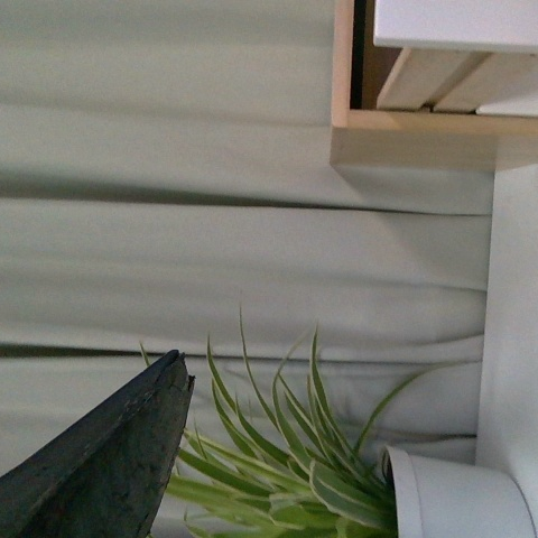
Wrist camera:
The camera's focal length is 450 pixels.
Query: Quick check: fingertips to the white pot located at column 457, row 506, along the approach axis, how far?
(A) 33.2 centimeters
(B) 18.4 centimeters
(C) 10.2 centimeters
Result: (B) 18.4 centimeters
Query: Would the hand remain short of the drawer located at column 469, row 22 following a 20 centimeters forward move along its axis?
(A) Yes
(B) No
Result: (B) No
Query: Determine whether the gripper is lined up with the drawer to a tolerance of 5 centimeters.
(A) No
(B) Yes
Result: (A) No
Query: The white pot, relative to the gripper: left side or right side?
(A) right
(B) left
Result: (A) right
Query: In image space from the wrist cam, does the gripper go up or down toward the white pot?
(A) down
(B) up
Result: (A) down
